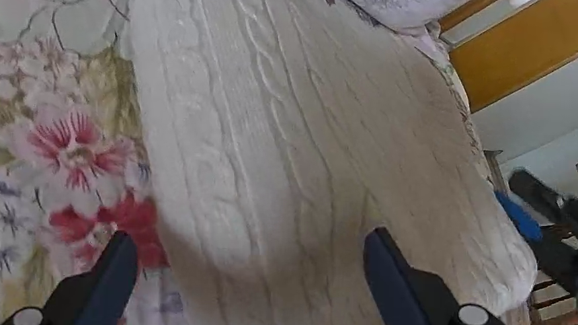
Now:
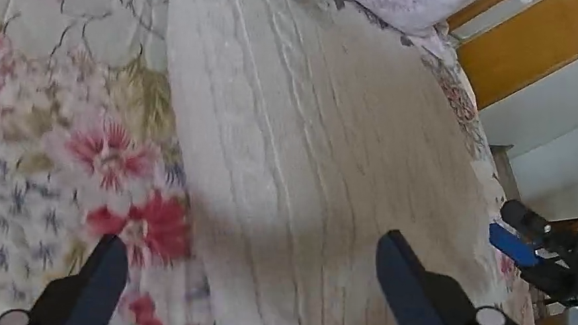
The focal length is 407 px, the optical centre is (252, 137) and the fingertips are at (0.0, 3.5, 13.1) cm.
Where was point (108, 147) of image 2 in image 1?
[76, 141]
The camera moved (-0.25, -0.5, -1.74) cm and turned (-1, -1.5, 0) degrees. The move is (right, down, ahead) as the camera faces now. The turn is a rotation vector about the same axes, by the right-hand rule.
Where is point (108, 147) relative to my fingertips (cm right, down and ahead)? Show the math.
In image 1: (76, 141)
Lens distortion: too large to triangulate
Estimated depth: about 15.9 cm
Right of the camera: about -5.9 cm
Down from the camera: about 0.4 cm
From the fingertips = (right, down, depth) - fingertips = (-5.9, 0.4, 15.9) - (0.0, 3.5, 13.1) = (-5.9, -3.1, 2.8) cm
If I closed now, would that point be between the fingertips? no
